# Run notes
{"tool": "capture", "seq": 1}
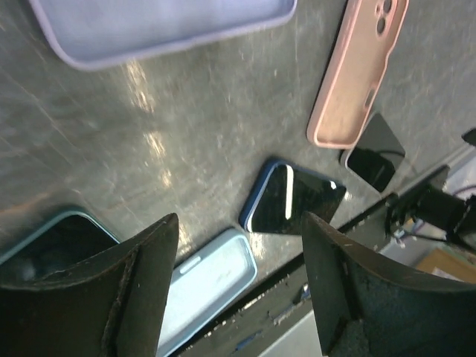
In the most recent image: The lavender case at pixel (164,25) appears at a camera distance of 6 inches.
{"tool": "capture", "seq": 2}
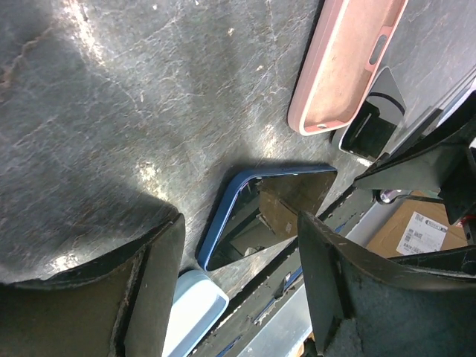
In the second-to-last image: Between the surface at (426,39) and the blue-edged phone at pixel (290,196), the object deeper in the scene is the surface at (426,39).
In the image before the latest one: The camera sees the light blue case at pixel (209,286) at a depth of 11 inches.
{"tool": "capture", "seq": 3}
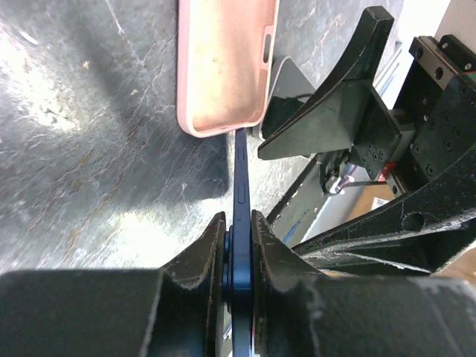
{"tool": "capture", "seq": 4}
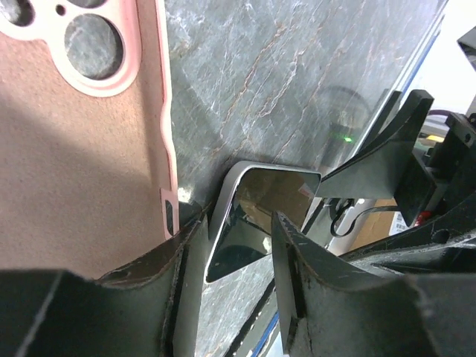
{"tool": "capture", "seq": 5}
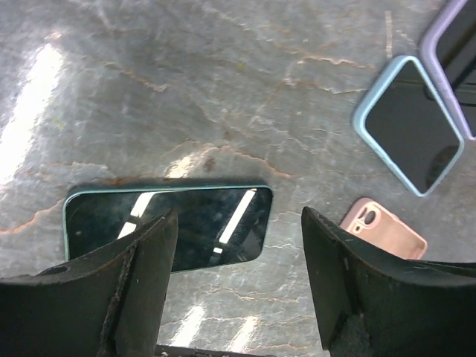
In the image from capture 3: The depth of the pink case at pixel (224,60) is 7 inches.
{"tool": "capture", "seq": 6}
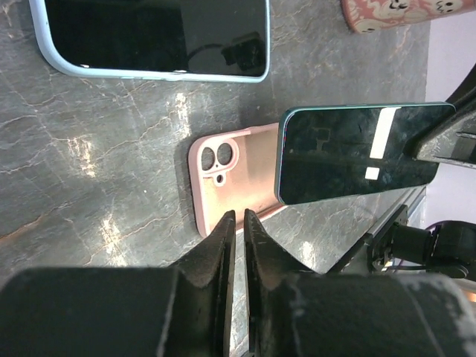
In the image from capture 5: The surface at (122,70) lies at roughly 7 inches from the camera.
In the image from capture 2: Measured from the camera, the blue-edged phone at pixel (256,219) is 8 inches away.
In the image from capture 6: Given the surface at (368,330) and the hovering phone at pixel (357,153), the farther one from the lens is the hovering phone at pixel (357,153).
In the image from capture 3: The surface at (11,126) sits 4 inches from the camera.
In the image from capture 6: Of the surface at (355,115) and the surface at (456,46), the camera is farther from the surface at (456,46).
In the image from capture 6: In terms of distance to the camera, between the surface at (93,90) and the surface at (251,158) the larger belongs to the surface at (251,158).
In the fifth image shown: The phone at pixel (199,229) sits 9 inches from the camera.
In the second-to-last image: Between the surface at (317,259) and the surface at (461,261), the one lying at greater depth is the surface at (461,261).
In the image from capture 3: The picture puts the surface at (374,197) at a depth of 28 inches.
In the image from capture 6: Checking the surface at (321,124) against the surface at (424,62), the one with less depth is the surface at (321,124).
